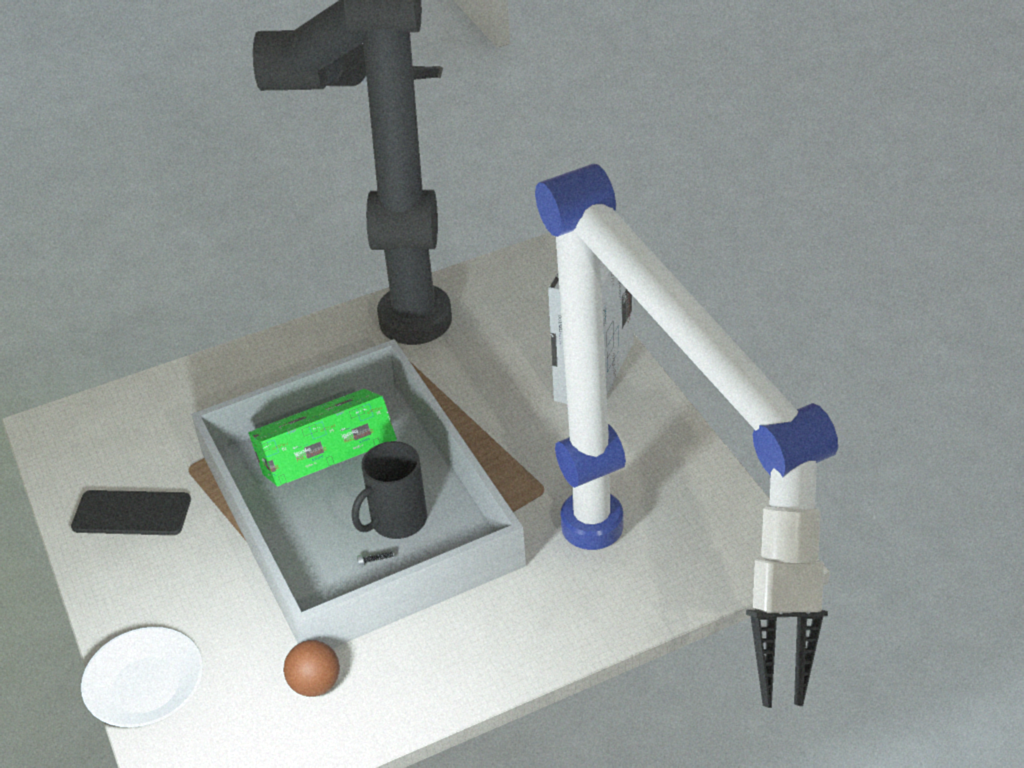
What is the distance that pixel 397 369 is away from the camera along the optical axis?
2.198 meters

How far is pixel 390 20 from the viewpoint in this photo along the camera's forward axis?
2012 mm

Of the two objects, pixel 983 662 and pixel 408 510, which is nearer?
pixel 408 510

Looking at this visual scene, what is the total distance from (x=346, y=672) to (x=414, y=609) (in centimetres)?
11.6

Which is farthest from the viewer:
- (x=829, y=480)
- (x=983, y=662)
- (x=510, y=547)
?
(x=829, y=480)

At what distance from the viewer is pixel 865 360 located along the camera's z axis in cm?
318.5

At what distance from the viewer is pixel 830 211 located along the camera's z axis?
139.56 inches

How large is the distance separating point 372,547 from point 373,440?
0.482 feet

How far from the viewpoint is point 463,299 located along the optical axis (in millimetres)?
2367

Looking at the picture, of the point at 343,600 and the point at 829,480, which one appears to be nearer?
the point at 343,600

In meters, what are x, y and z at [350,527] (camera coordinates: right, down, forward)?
(-0.211, 0.188, 2.041)

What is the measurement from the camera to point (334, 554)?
2009mm

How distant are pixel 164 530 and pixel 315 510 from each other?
7.81 inches

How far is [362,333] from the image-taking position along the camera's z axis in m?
2.324

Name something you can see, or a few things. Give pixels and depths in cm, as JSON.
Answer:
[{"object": "mug", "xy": [395, 499], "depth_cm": 197.0}, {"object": "box", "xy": [322, 436], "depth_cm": 204.5}]

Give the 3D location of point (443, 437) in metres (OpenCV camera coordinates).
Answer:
(-0.092, 0.072, 2.095)

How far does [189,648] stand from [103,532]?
254 mm

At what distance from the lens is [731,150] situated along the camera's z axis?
3.735m
